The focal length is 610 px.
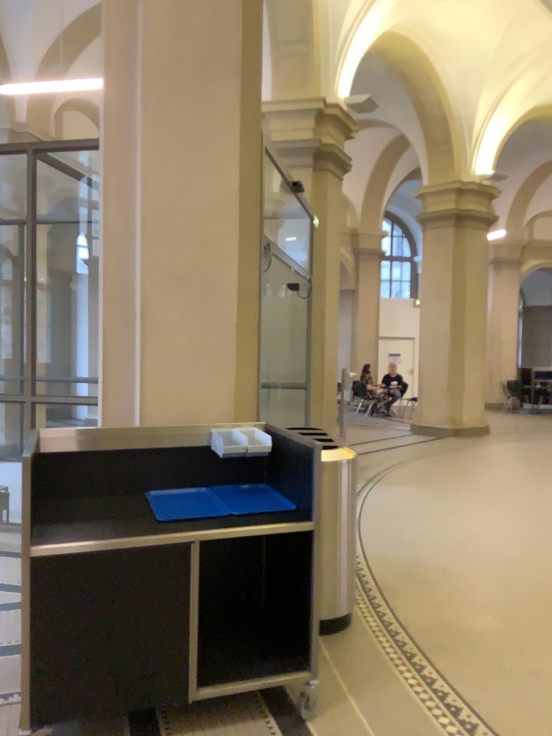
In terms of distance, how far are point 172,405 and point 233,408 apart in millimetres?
398

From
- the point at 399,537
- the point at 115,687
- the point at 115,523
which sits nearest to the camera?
the point at 115,687

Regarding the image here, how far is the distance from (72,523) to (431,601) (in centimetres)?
234

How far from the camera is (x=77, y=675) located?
234 centimetres

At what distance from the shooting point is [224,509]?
279cm

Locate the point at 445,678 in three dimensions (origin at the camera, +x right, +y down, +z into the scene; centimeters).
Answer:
(81, 151, 293)

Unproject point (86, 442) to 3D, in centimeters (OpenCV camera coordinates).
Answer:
(-94, 38, 298)

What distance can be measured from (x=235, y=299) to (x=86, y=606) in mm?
1810

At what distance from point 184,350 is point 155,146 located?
1.08m

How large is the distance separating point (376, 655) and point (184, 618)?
1221 millimetres

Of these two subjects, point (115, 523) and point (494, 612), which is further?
point (494, 612)

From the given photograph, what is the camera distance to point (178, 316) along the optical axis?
10.6 ft

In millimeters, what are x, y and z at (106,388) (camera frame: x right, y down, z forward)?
(-954, 125, 3393)

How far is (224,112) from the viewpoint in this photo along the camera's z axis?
3.41 meters

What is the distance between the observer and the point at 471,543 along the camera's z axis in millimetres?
4840

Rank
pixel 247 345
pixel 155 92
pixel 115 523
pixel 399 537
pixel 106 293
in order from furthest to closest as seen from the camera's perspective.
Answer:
pixel 399 537
pixel 247 345
pixel 106 293
pixel 155 92
pixel 115 523

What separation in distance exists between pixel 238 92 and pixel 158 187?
2.69ft

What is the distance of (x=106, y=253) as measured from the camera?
11.1ft

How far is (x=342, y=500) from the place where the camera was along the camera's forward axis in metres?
3.37

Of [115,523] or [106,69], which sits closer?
[115,523]

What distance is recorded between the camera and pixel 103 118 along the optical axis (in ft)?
11.0

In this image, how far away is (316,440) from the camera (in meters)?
3.62
